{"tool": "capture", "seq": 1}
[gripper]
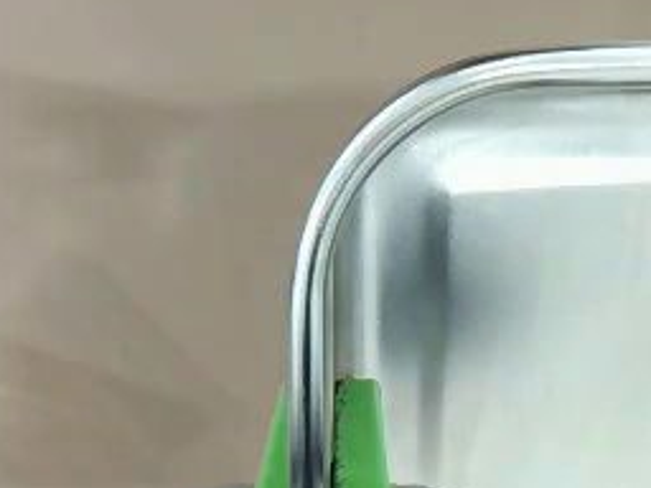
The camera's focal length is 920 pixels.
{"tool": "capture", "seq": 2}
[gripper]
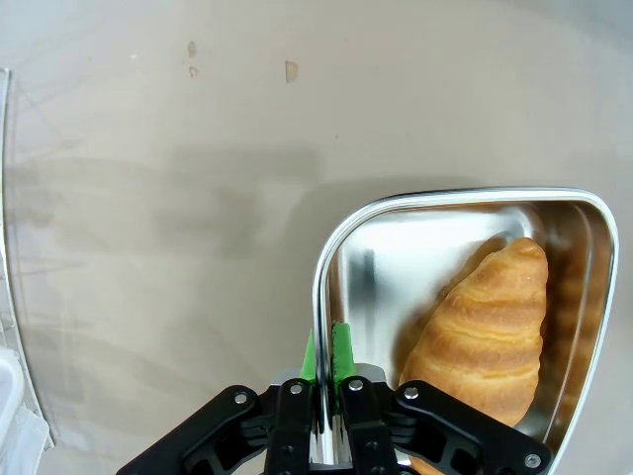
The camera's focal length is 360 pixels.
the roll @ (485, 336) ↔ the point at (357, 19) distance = 17.1 cm
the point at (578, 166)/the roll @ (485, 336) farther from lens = the point at (578, 166)
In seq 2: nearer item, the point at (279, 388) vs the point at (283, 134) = the point at (279, 388)
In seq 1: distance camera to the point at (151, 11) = 36.4 cm
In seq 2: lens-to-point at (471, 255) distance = 16.5 cm
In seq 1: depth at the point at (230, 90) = 36.8 cm
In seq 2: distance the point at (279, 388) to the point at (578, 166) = 21.5 cm
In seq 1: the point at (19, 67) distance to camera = 36.5 cm
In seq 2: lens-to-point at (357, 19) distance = 16.8 cm
